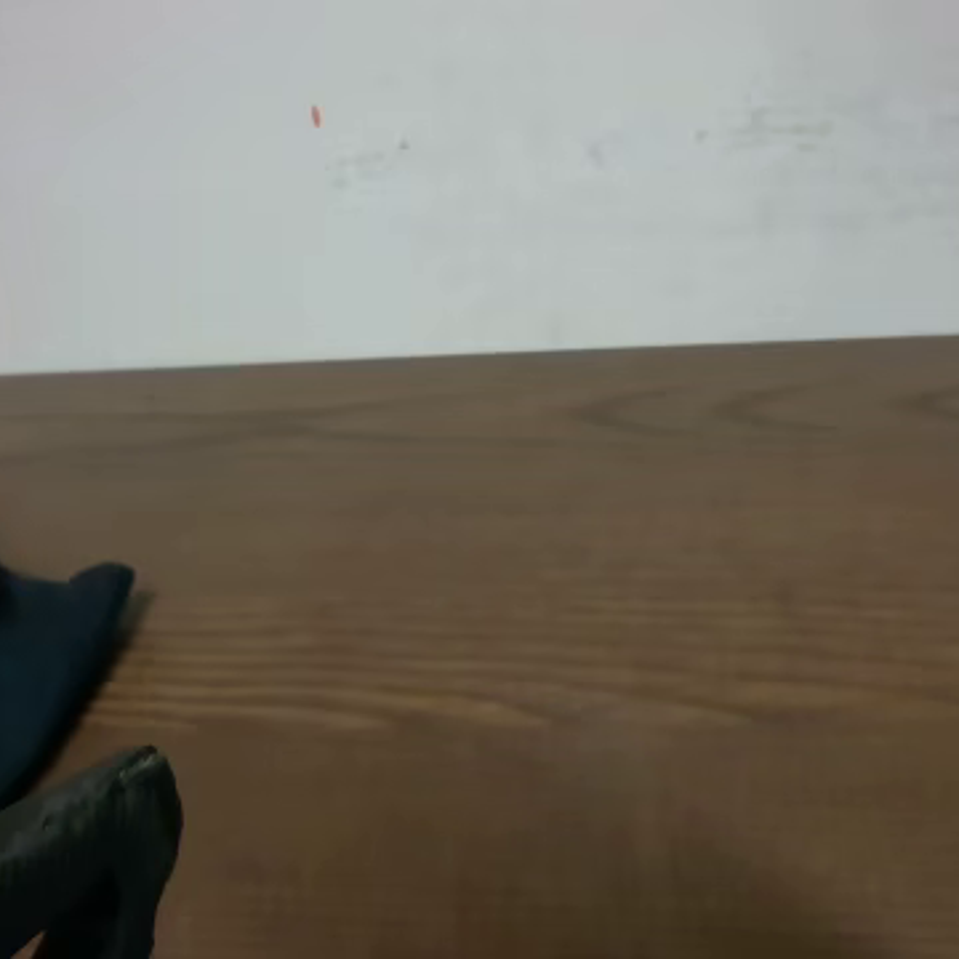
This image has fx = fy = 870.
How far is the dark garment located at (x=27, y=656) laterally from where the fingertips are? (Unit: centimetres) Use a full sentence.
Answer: Relative to the jaws, the side-to-side position of the dark garment located at (x=27, y=656) is 21.6 cm to the left.
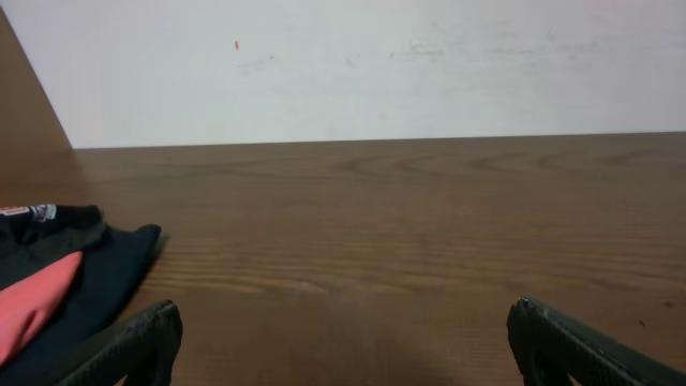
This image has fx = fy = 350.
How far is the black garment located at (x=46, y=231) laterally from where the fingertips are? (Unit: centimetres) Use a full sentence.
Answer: Relative to the jaws, the side-to-side position of the black garment located at (x=46, y=231) is 33.2 cm to the left.
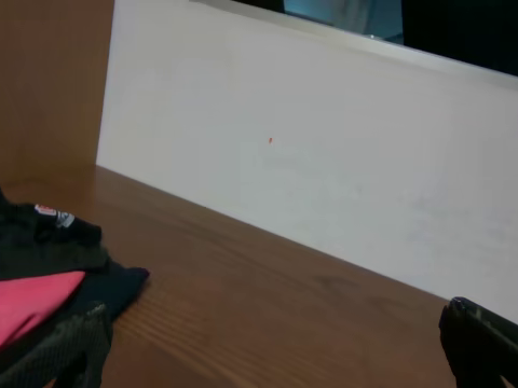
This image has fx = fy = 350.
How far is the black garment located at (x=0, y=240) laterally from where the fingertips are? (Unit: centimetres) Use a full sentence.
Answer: Relative to the jaws, the side-to-side position of the black garment located at (x=0, y=240) is 30.6 cm to the left.
